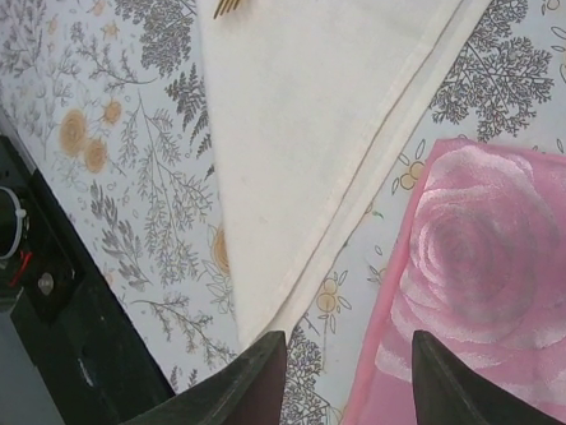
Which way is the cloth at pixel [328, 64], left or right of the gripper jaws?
left

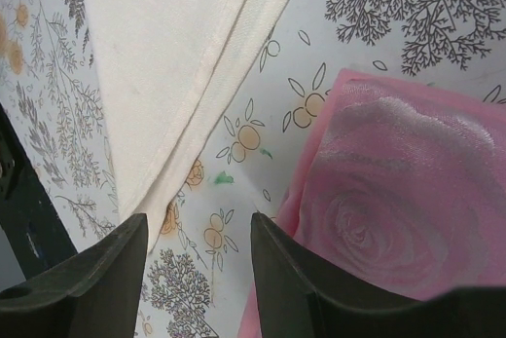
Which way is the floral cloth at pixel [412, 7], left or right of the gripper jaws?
right

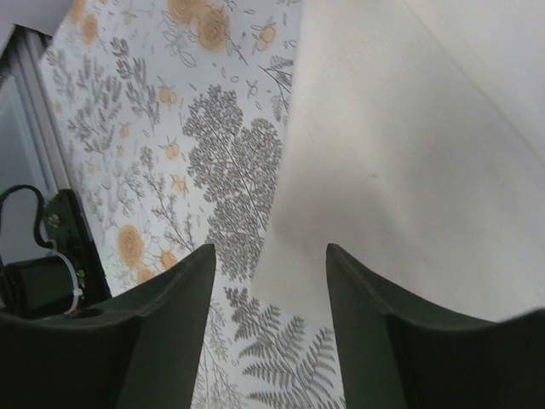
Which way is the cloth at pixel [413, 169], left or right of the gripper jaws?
right

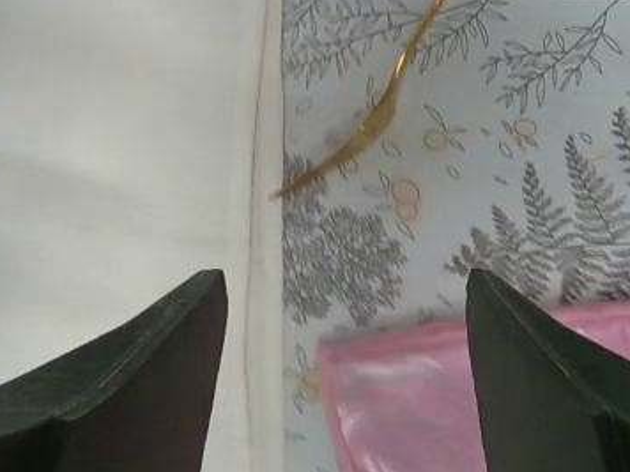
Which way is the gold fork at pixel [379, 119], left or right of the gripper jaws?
right

